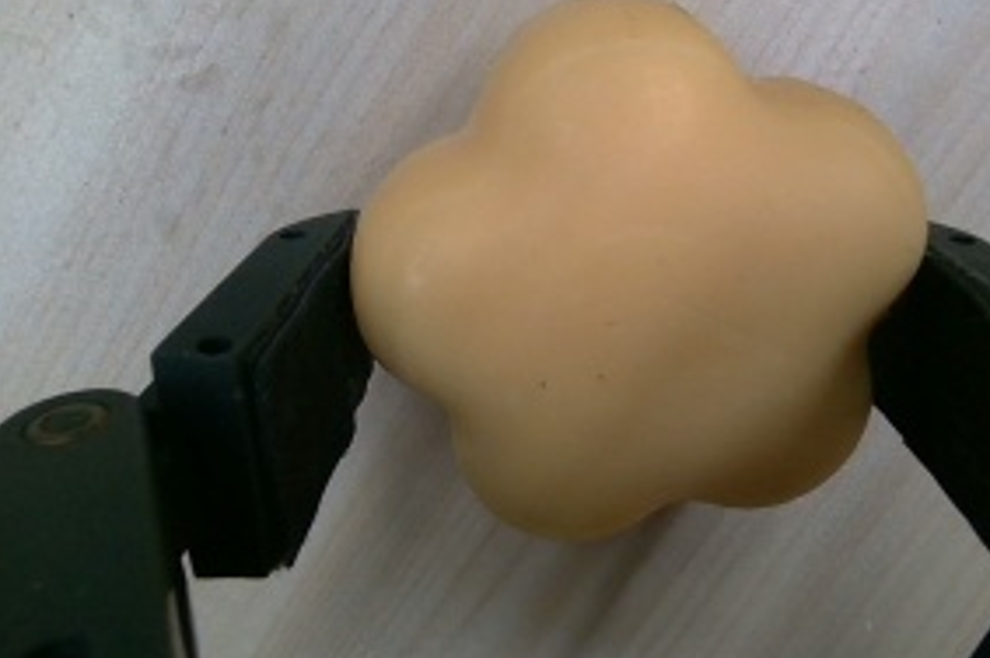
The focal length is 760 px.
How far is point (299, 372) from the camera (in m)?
0.075
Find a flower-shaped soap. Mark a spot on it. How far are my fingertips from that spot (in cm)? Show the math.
Where the fingertips would meet: pixel (638, 279), depth: about 11.2 cm
Flower-shaped soap: pixel (638, 250), depth: about 7.3 cm
Forward = object depth - fingertip depth = 7.3 - 11.2 = -3.9 cm
Right of the fingertips: about -0.3 cm
Down from the fingertips: about -0.4 cm
Distance = sqrt(forward^2 + right^2 + down^2) = sqrt((-3.9)^2 + (-0.3)^2 + (-0.4)^2) = 3.9 cm
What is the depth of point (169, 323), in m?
0.115
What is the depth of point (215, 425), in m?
0.068
